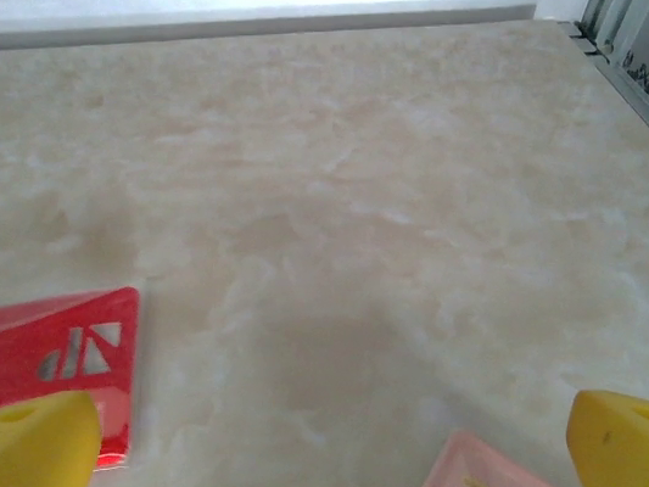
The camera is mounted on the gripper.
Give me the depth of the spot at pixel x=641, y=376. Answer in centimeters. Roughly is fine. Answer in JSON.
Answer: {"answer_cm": 20}
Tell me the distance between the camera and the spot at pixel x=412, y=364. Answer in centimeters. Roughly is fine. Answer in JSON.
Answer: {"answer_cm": 21}
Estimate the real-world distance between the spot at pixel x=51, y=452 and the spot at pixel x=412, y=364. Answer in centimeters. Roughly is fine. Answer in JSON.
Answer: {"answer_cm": 15}
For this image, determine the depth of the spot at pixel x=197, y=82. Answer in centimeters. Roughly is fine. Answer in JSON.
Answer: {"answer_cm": 35}
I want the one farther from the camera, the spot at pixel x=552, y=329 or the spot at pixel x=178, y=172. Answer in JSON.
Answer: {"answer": "spot at pixel x=178, y=172"}
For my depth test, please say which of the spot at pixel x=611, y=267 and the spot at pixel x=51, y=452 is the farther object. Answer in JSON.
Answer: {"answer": "spot at pixel x=611, y=267"}
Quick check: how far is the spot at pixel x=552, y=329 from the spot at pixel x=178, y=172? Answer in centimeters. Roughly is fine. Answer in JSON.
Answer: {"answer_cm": 22}
